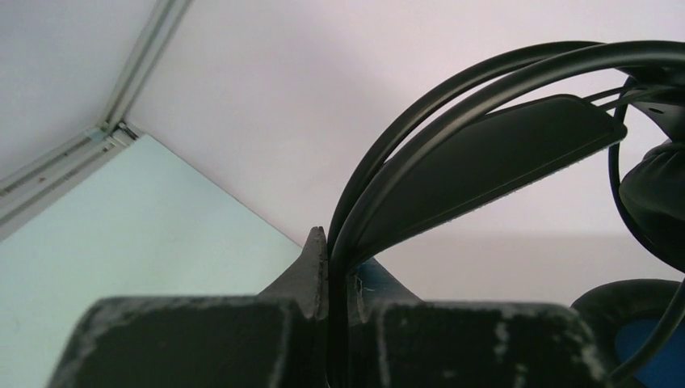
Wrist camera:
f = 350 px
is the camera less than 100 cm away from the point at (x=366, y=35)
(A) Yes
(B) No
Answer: (A) Yes
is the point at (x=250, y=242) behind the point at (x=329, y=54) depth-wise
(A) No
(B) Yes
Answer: (B) Yes
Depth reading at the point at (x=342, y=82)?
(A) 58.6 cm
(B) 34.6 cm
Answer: (A) 58.6 cm
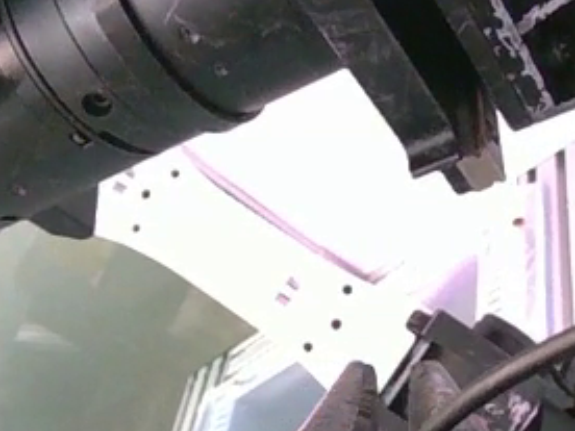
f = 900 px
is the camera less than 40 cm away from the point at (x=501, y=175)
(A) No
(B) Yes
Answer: (B) Yes
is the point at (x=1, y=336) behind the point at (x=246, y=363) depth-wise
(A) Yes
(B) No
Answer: (A) Yes
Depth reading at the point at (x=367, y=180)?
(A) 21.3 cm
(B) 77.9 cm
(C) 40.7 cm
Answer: (B) 77.9 cm
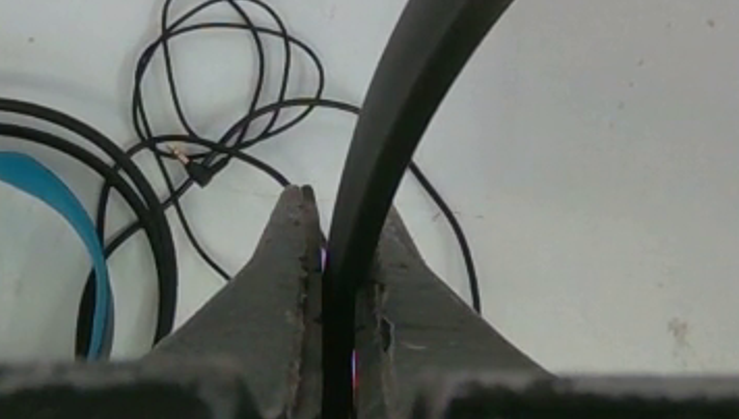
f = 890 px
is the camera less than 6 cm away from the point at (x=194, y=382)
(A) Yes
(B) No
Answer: (A) Yes
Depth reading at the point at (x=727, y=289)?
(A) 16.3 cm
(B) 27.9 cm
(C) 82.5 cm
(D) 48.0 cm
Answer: (D) 48.0 cm
